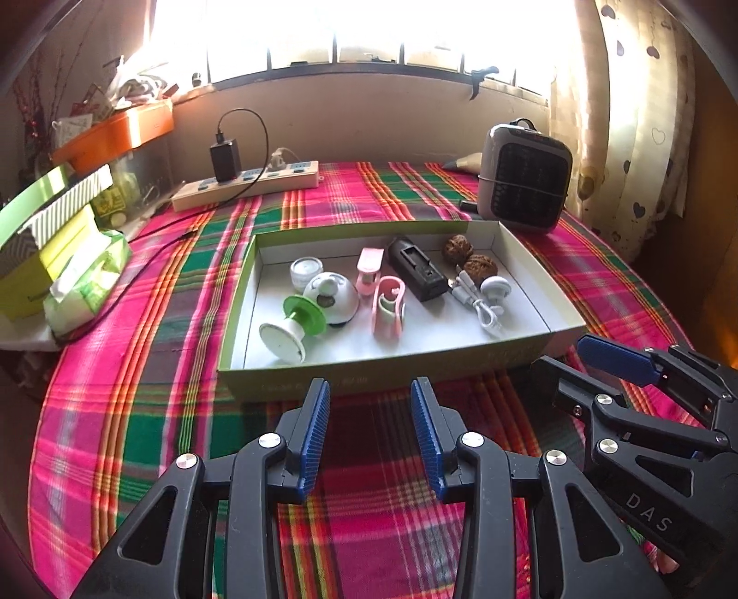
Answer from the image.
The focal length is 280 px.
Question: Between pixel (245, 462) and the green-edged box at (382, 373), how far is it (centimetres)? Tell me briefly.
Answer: approx 9.6 centimeters

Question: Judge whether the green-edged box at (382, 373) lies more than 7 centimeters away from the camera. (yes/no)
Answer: Yes.

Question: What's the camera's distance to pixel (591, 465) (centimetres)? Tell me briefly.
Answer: About 6.1 centimeters.

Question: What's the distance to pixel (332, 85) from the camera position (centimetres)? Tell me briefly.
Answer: Maybe 44.1 centimeters.

